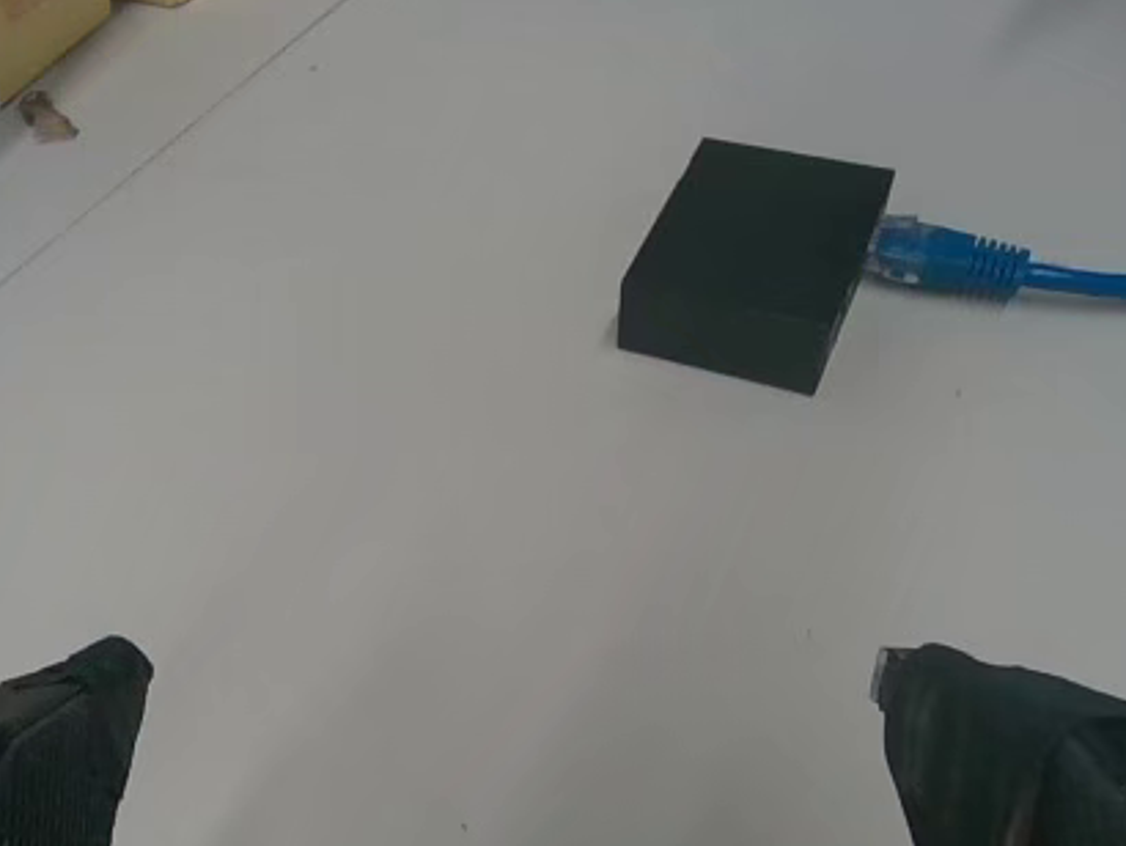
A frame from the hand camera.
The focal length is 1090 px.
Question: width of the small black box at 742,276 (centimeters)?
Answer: Best guess: 4.3 centimeters.

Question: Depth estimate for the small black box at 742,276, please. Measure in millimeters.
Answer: The depth is 225 millimeters.

